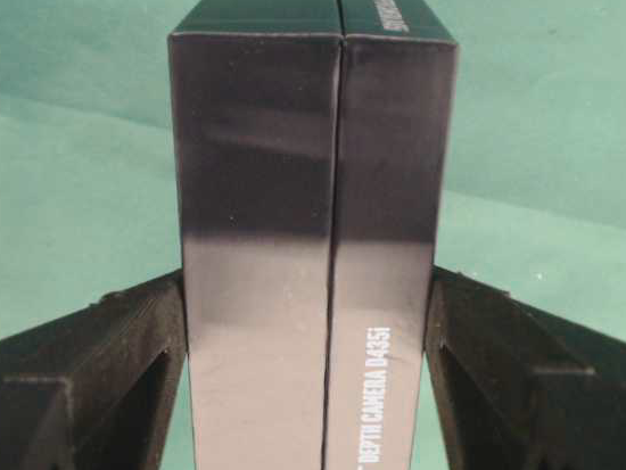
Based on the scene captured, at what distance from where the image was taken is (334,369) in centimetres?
14.7

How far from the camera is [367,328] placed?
142 mm

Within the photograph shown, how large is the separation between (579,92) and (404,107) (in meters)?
0.198

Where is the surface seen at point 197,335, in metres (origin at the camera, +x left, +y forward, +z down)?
(0.022, 0.141, 0.019)

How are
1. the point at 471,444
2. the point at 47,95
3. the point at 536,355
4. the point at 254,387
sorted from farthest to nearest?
1. the point at 47,95
2. the point at 254,387
3. the point at 471,444
4. the point at 536,355

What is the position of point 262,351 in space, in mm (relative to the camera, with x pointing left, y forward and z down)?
(10, 144, 23)

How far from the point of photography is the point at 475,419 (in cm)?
12.5

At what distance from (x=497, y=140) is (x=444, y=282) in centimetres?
17.5

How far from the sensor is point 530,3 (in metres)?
0.281

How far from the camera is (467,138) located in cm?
29.9

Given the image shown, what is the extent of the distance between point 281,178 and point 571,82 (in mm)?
204

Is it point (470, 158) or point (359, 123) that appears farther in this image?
point (470, 158)

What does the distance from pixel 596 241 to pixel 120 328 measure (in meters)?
0.249

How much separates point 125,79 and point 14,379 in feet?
0.737

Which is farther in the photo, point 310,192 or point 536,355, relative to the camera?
point 310,192

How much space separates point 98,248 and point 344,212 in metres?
0.221

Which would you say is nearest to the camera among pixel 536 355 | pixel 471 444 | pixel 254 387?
pixel 536 355

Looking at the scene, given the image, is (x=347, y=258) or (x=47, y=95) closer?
(x=347, y=258)

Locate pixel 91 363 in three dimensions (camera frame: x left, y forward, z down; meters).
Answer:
(0.030, 0.099, 0.017)

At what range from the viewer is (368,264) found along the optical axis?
0.439 ft

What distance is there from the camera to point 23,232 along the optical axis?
0.323m

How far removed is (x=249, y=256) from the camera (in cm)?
13.1

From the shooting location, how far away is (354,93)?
116mm
